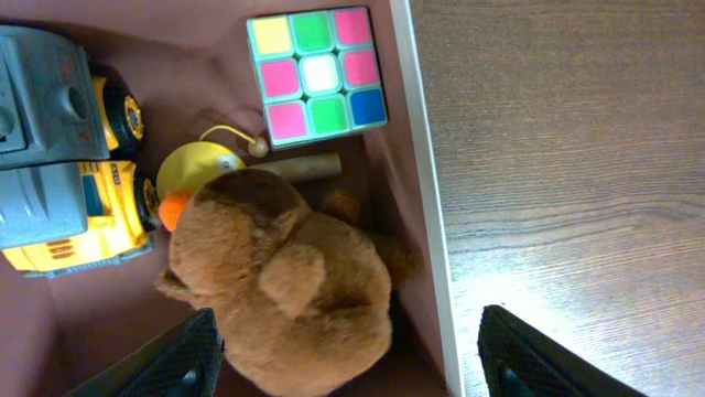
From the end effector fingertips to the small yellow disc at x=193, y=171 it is 14 cm.
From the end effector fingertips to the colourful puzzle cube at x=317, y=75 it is 11 cm.
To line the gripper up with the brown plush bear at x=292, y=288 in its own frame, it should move 2 cm left and 2 cm down.
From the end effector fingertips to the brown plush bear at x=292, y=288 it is 5 cm.
